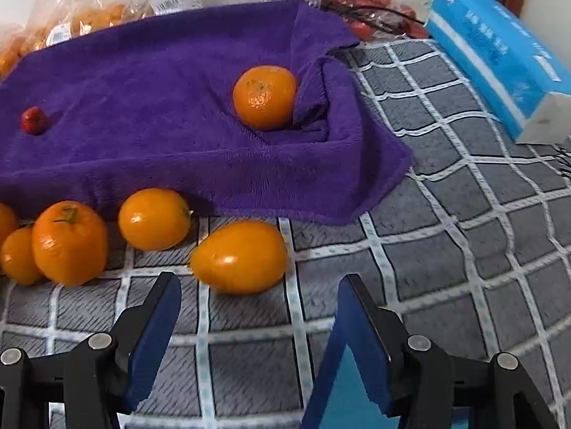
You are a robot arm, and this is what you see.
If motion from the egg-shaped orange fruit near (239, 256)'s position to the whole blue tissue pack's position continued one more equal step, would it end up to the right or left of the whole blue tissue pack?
right
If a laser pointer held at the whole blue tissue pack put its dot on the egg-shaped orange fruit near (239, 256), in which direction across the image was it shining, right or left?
left
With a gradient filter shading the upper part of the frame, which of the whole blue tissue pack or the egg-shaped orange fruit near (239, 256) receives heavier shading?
the whole blue tissue pack
